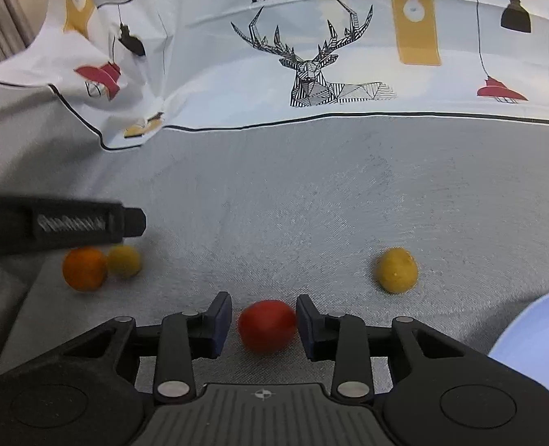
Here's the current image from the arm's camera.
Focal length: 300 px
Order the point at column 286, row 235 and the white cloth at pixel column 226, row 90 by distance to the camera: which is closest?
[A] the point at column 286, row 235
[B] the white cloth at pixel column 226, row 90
A
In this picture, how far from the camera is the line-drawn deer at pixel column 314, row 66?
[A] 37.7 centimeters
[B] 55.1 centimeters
A
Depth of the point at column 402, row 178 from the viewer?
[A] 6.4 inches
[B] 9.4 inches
B
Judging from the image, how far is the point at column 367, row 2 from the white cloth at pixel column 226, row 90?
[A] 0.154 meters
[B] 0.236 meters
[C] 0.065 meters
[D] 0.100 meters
B
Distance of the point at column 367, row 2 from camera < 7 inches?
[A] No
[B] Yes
A
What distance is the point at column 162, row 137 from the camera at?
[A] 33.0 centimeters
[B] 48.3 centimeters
A
